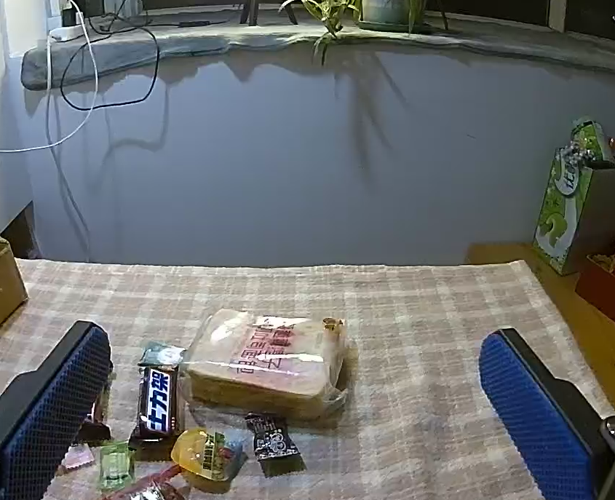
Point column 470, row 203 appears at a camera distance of 89 cm.
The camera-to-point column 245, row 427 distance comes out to 30 cm.
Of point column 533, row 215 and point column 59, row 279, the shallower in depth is point column 59, row 279.
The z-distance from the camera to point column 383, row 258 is 95 cm.
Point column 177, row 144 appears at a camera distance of 80 cm.
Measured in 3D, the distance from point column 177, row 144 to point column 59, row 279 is 44 cm.
